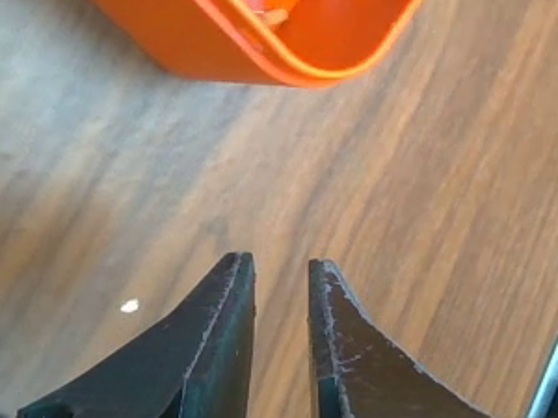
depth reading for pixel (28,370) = 19.0 centimeters
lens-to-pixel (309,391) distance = 24.3 centimeters
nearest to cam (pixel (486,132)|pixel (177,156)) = pixel (177,156)
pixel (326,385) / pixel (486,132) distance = 20.7 centimeters
